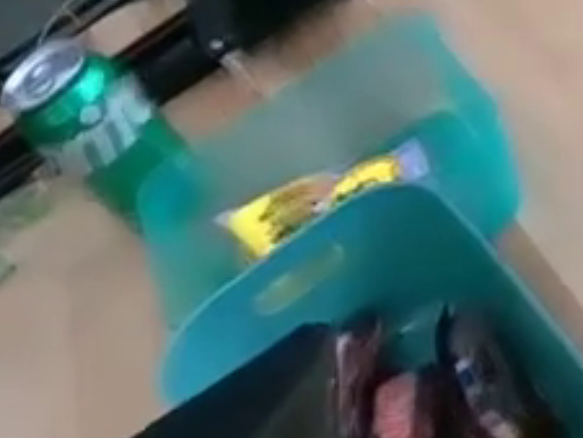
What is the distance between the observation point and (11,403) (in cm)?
54.4

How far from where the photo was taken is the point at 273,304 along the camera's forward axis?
38.9 centimetres

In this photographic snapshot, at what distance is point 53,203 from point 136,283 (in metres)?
0.14

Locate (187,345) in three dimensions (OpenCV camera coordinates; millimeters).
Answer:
(-42, 55, 377)

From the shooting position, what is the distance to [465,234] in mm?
336

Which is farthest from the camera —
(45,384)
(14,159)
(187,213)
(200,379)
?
(14,159)

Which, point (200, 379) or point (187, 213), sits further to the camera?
point (187, 213)

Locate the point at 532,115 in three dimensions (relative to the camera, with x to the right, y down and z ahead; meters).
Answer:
(0.136, -0.058, 0.457)

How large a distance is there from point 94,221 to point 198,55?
0.14 m

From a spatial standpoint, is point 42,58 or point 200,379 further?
point 42,58

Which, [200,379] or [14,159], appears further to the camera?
[14,159]

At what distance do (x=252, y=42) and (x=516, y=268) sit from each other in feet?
1.03

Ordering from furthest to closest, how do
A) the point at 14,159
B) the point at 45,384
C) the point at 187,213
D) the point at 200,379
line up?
the point at 14,159 > the point at 45,384 > the point at 187,213 > the point at 200,379

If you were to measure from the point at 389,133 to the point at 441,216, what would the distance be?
161mm

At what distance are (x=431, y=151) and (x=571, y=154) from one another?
8.5 cm

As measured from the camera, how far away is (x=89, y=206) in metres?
0.63

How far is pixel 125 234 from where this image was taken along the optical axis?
0.59 m

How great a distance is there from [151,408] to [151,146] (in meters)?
0.15

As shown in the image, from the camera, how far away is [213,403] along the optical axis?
83mm

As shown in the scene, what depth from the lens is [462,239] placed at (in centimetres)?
34.3

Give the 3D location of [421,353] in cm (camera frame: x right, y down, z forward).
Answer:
(6.2, 6.3, 39.1)

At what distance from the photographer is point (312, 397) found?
0.09 meters

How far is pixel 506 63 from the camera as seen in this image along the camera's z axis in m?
0.49
